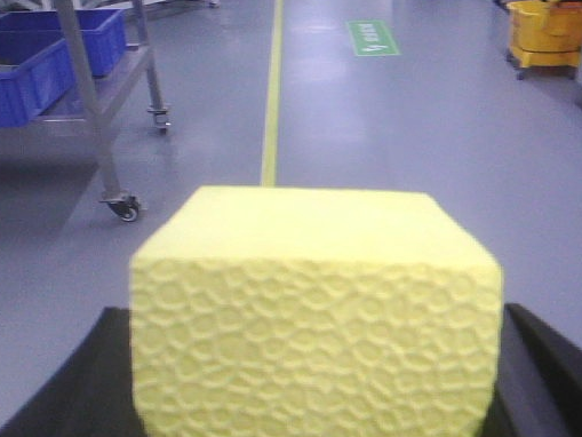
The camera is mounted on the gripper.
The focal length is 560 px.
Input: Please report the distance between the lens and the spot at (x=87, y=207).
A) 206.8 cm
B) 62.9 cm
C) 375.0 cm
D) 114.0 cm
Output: A) 206.8 cm
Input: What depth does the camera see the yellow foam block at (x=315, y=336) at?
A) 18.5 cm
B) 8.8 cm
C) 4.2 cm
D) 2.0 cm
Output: B) 8.8 cm
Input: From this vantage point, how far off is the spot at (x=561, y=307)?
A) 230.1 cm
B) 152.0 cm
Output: B) 152.0 cm
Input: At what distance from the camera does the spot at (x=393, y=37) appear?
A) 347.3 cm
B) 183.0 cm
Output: A) 347.3 cm
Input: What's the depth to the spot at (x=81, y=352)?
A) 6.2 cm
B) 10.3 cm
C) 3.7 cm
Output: B) 10.3 cm
